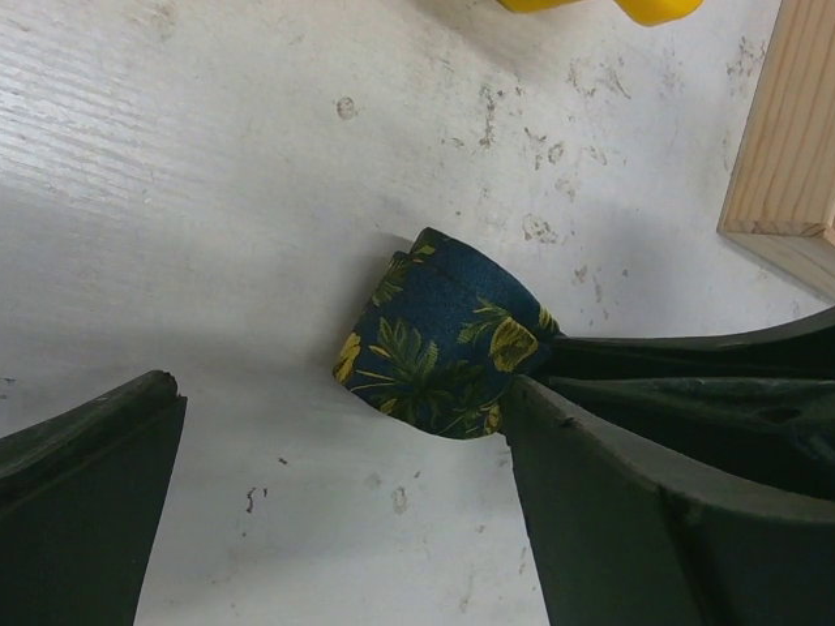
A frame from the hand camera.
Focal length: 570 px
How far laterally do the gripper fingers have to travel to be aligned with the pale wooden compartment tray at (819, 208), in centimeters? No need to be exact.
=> right: 23
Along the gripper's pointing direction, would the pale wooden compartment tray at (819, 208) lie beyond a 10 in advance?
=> No
